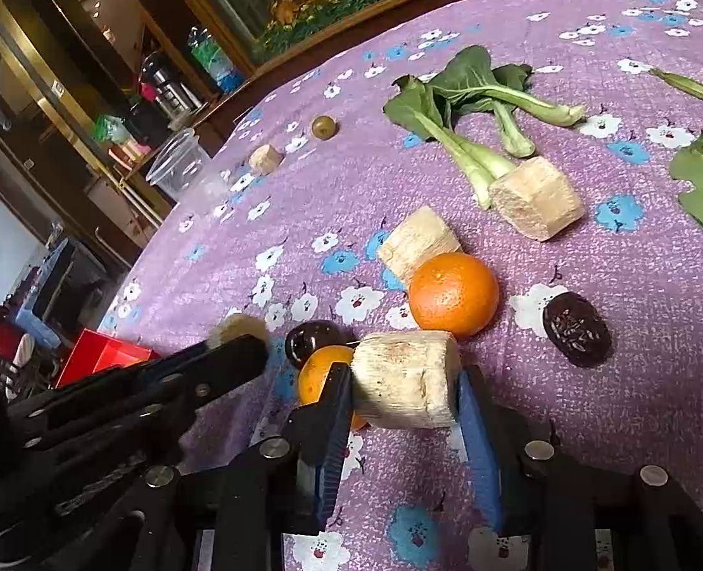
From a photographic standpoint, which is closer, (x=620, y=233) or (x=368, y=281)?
(x=620, y=233)

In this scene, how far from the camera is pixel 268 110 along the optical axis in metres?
0.556

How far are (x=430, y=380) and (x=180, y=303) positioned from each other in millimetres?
268

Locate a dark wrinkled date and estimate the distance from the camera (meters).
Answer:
(577, 329), 0.106 meters

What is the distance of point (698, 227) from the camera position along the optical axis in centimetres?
10.4

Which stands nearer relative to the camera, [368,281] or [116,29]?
[368,281]

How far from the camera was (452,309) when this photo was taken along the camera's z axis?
0.434ft

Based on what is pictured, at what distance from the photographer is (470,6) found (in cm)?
39.8

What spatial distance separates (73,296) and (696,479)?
450.3 cm

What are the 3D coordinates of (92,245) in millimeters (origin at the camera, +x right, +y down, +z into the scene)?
(-2577, -358, 3199)

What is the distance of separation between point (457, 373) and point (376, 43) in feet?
1.726

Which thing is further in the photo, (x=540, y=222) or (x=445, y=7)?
(x=445, y=7)

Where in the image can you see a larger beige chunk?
(408,378)

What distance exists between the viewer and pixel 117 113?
5.682 ft

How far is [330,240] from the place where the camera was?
0.778 ft

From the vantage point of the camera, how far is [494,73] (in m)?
0.240

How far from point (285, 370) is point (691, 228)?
198mm

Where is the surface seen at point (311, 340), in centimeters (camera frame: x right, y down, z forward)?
(-1.7, 2.3, 16.4)

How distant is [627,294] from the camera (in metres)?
0.115
